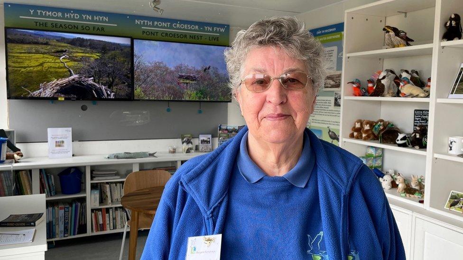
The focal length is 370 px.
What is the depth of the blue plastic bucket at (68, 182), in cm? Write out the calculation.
Opposite edges: (71, 166), (71, 194)
Actual size ≈ 30.5 cm
Apparent size = 194 − 166 = 28 px
Distance = focal length × actual size ÷ apparent size = 370 × 30.5 ÷ 28 = 403.0 cm
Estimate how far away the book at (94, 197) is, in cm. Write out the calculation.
Opposite edges: (95, 189), (95, 206)
Actual size ≈ 19.7 cm
Apparent size = 206 − 189 = 17 px
Distance = focal length × actual size ÷ apparent size = 370 × 19.7 ÷ 17 = 428.8 cm
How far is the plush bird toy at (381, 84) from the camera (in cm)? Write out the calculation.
Opposite edges: (369, 94), (397, 93)
Actual size ≈ 21.6 cm
Apparent size = √((397 − 369)² + (94 − 93)²) = 28 px
Distance = focal length × actual size ÷ apparent size = 370 × 21.6 ÷ 28 = 285.4 cm
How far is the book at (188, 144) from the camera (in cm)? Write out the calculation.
Opposite edges: (186, 134), (188, 152)
Actual size ≈ 23.8 cm
Apparent size = √((188 − 186)² + (152 − 134)²) = 18 px
Distance = focal length × actual size ÷ apparent size = 370 × 23.8 ÷ 18 = 489.2 cm
